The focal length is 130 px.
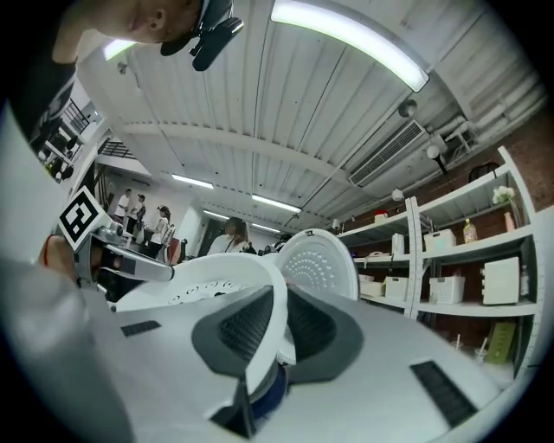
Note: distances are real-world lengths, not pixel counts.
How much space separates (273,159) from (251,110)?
0.935m

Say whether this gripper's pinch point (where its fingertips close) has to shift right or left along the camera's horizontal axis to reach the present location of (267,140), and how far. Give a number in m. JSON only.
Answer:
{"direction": "left", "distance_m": 0.195}

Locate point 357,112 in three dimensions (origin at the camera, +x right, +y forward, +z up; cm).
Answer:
(88.2, 109.7, 126.4)

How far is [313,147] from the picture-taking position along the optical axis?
5.848 feet

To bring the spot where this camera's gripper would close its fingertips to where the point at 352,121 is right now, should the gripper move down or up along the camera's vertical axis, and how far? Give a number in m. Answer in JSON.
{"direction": "up", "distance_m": 1.275}

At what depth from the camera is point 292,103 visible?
122.5 centimetres

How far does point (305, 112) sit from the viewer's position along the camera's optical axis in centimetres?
130.9

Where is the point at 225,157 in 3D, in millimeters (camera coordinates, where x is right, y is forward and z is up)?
(-1098, 2362, 1317)

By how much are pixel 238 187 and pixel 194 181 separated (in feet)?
3.797

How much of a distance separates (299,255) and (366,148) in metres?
2.017

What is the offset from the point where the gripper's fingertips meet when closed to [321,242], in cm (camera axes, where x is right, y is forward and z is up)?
(8.8, 14.0, 1.3)

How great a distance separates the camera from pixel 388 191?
1695 millimetres

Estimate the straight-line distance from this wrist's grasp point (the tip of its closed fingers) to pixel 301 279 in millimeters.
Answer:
176

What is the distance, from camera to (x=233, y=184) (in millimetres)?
3352

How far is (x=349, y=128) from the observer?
4.351ft

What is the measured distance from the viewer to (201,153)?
2.346m

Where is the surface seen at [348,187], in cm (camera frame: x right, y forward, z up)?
(136.8, 239.4, 70.0)

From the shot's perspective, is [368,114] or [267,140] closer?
[368,114]

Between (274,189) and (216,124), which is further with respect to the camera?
(274,189)

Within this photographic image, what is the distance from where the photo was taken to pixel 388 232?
1420 mm

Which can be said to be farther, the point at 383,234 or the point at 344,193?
the point at 344,193

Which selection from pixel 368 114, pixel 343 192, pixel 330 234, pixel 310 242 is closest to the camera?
pixel 330 234

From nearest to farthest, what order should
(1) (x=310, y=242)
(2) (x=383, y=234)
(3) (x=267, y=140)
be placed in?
1. (1) (x=310, y=242)
2. (2) (x=383, y=234)
3. (3) (x=267, y=140)

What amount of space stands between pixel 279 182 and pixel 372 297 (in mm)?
2630

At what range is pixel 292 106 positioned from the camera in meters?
1.268

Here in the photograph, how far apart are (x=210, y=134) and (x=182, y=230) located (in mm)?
3643

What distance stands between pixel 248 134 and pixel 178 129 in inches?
50.78
